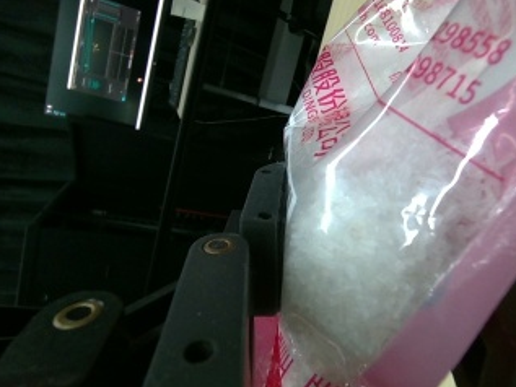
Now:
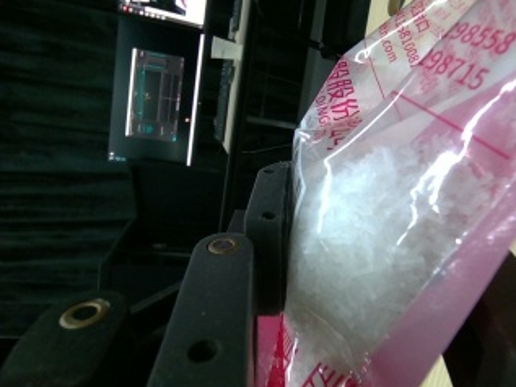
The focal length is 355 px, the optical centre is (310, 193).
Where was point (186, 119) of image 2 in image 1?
[138, 79]
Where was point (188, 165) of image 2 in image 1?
[136, 128]
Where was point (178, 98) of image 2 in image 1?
[131, 55]
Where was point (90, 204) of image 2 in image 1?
[21, 160]
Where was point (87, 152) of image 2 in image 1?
[20, 102]
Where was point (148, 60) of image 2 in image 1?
[99, 8]
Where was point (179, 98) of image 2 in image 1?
[132, 55]
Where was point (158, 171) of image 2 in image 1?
[103, 132]
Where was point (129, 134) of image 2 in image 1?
[71, 87]
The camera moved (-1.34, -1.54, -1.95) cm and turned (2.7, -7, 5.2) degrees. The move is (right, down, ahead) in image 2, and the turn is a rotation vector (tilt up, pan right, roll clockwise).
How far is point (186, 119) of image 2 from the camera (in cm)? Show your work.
In image 1: (138, 79)
Lens distortion: small
With the camera's turn undone = (138, 79) rotated by (-2.7, 7, -5.2) degrees = (182, 115)
Disparity in x = 182 - 186 = -4 px, too small to triangulate
Depth: about 165.3 cm
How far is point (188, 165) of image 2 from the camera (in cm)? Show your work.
In image 1: (136, 128)
Lens distortion: small
With the camera's turn undone = (136, 128) rotated by (-2.7, 7, -5.2) degrees = (184, 161)
Disparity in x = 184 - 188 = -4 px, too small to triangulate
Depth: about 171.2 cm
